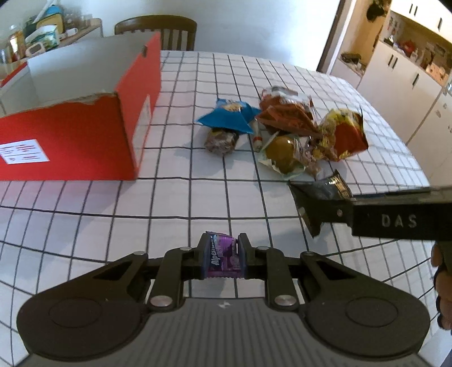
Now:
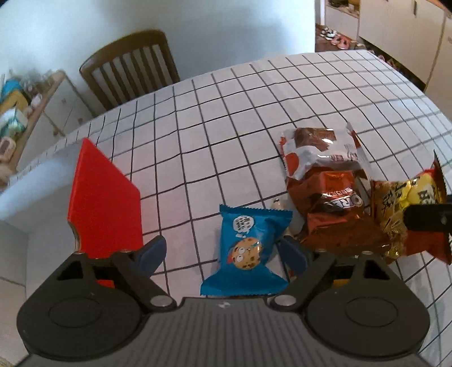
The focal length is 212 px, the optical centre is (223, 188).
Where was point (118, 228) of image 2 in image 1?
[152, 83]
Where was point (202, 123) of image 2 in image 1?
[214, 73]
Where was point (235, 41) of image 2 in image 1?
[247, 54]
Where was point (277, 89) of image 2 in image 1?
[269, 74]
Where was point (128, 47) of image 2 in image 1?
[162, 24]
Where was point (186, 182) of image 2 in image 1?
[195, 92]
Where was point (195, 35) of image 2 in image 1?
[217, 37]
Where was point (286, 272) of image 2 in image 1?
[251, 143]
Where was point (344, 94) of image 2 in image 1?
[314, 91]
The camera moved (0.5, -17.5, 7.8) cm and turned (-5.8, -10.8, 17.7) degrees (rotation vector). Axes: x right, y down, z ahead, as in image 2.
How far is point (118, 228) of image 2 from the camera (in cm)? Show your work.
In image 1: (152, 83)
Lens distortion: too large to triangulate
Estimated depth ≈ 17.5 cm
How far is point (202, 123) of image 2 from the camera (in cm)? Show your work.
In image 1: (214, 73)
Lens distortion: too large to triangulate
Estimated depth ≈ 28.7 cm
